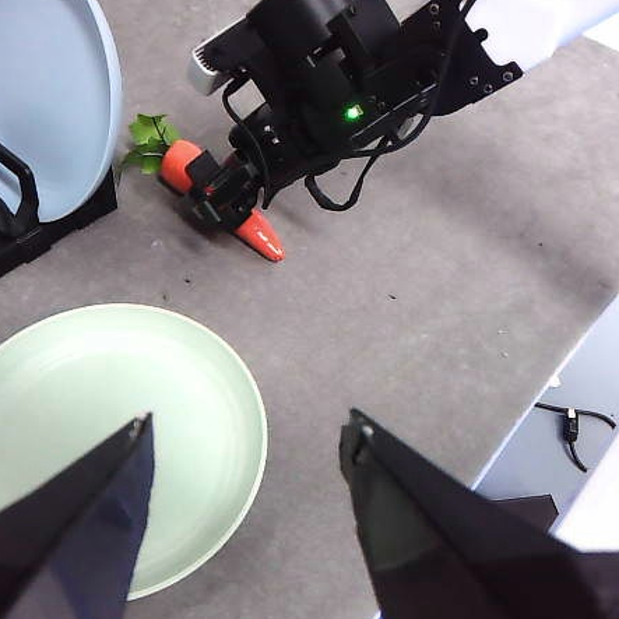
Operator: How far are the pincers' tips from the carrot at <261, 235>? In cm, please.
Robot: 40.5 cm
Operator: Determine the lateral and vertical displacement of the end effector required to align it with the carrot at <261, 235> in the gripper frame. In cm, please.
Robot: right by 0.9 cm, down by 6.0 cm
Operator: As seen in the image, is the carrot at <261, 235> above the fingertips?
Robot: yes
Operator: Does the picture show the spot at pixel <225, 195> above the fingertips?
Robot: yes
